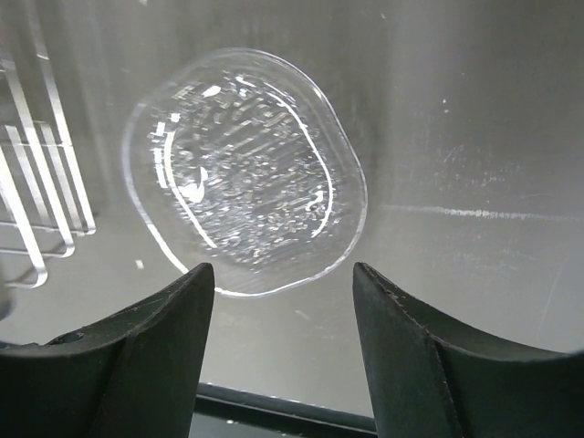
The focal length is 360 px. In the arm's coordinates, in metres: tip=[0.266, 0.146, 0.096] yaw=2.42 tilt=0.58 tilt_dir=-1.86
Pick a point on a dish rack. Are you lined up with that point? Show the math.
Dish rack: at (46, 209)
Where the gripper would land: (320, 208)
Gap right in the picture ≈ -0.224 m
Gap up in the picture ≈ -0.021 m
Picture right, in the arm's axes = (cos(yaw), sin(yaw)) = (cos(2.42), sin(2.42)) = (-0.751, 0.661)
Picture up, in the arm's axes = (-sin(yaw), cos(yaw)) = (-0.661, -0.751)
Move = gap right * picture right + gap up * picture up = -0.224 * (-0.751, 0.661) + (-0.021) * (-0.661, -0.751) = (0.182, -0.132) m
New position = tip + move = (0.266, 0.146) + (0.182, -0.132) = (0.448, 0.014) m
Distance to move = sqrt(0.182^2 + (-0.132)^2) = 0.225 m
Lined up (within 0.02 m)? 0.225 >= 0.02, so no
